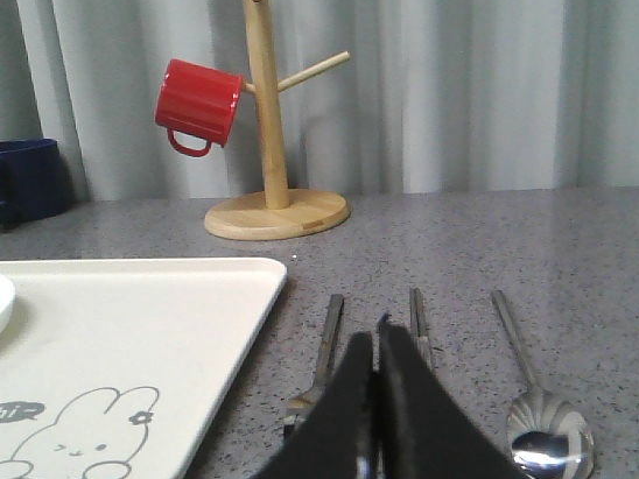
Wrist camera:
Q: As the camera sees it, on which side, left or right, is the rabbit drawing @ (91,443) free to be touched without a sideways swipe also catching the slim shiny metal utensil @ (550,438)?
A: left
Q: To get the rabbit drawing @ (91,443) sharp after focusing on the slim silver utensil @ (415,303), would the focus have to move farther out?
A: no
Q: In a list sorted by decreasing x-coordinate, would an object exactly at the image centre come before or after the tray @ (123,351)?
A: before
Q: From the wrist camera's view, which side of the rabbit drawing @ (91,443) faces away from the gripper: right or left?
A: left
